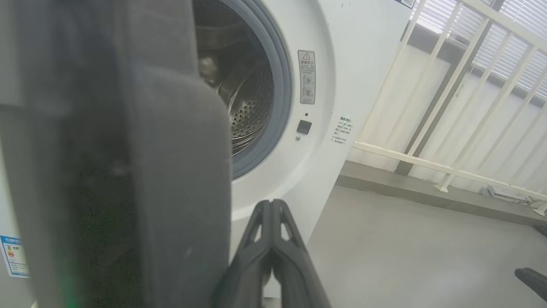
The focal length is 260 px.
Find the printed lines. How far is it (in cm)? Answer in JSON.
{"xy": [345, 130], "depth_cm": 44.2}
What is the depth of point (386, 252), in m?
0.96
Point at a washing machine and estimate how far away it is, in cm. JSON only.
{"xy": [355, 58], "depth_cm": 38.9}
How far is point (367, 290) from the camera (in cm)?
76.9
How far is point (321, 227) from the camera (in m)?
0.97
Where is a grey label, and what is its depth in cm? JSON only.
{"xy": [307, 77], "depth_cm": 40.3}
